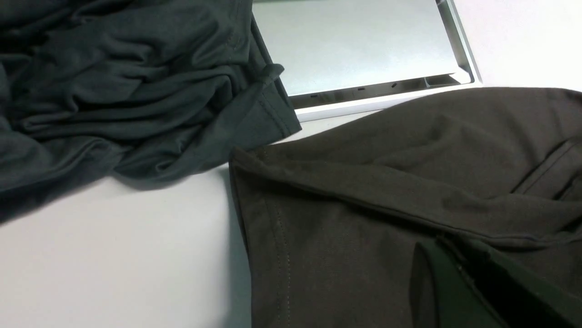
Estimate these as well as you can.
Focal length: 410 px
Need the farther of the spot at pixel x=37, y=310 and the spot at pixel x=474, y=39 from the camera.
The spot at pixel x=474, y=39
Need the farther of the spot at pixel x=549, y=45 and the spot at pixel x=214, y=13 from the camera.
The spot at pixel x=549, y=45
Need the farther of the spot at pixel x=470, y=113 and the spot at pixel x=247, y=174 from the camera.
The spot at pixel x=470, y=113
